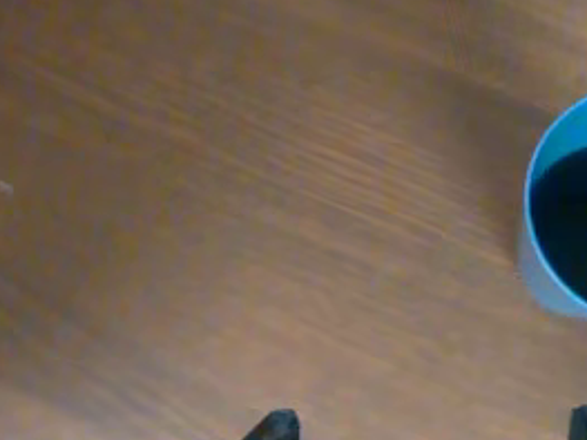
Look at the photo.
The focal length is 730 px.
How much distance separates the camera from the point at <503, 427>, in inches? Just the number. 15.7
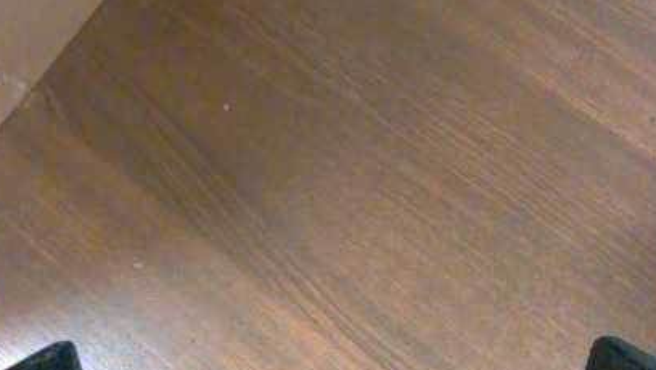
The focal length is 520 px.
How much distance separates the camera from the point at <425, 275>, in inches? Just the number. 16.7
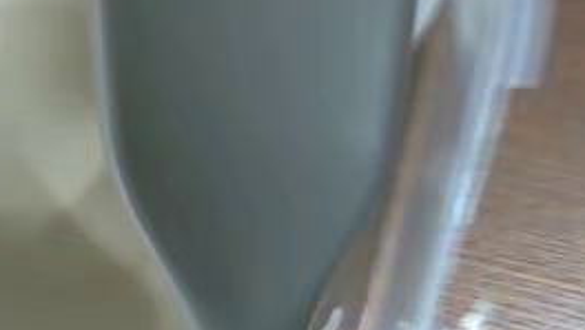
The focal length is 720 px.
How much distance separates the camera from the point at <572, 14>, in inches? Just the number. 8.5
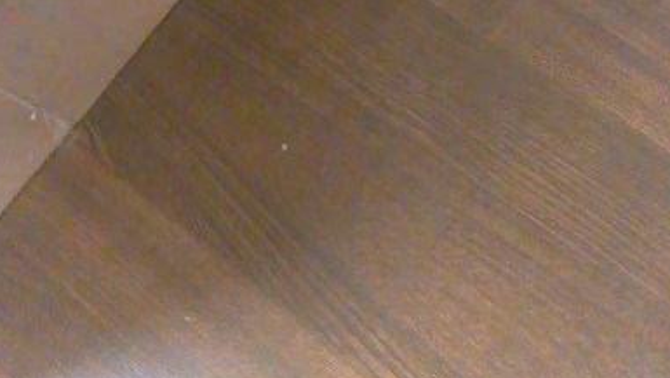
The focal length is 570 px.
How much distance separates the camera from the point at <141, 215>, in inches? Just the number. 19.5
